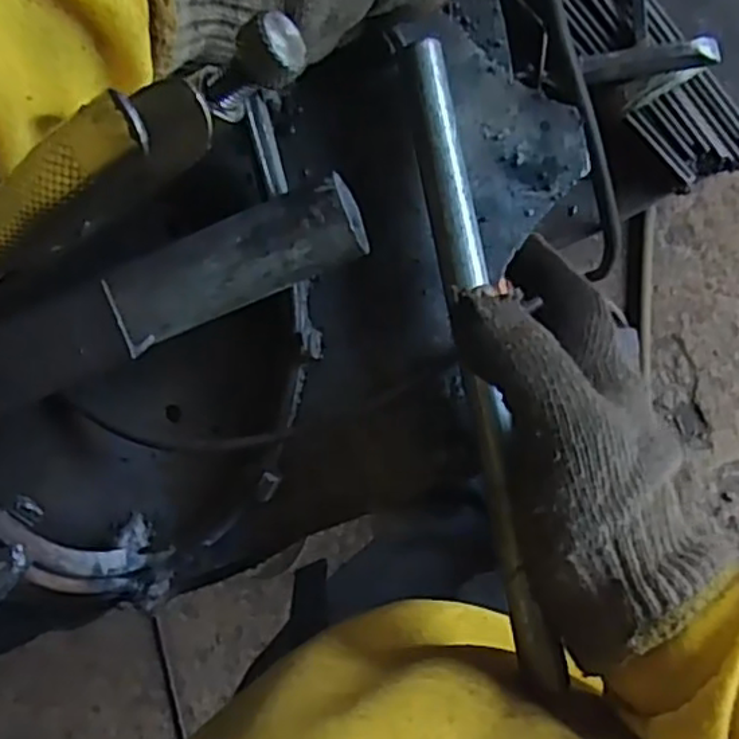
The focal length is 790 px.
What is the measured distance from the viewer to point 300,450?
0.331 metres

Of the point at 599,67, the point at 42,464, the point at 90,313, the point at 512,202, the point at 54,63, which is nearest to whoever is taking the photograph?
the point at 54,63

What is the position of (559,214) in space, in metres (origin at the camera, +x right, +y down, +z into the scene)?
(0.151, -0.123, 0.627)

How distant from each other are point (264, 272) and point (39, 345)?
0.082 meters

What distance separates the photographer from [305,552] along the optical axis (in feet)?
4.044

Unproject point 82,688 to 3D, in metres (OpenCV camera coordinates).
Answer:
(-0.471, 0.524, 1.296)

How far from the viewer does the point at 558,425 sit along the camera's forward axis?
0.248 meters

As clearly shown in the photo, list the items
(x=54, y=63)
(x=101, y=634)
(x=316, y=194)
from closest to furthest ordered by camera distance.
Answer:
(x=54, y=63)
(x=316, y=194)
(x=101, y=634)

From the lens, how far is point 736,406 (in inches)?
44.09

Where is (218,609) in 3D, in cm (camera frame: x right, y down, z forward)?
(-24.1, 38.3, 126.0)

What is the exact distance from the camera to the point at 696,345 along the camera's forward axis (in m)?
1.117

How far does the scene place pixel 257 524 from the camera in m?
0.338

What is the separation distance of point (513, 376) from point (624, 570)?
0.071 metres

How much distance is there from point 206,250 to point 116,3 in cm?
12.1

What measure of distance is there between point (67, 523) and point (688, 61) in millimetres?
507

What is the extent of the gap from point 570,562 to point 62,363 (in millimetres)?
173

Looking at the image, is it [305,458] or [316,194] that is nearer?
[316,194]

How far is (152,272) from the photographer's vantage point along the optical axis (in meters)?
0.291

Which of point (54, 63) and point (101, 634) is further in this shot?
point (101, 634)

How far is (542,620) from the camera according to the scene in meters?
0.289

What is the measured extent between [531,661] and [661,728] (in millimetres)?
52

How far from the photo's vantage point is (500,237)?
31.7cm

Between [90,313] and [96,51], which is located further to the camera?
[90,313]
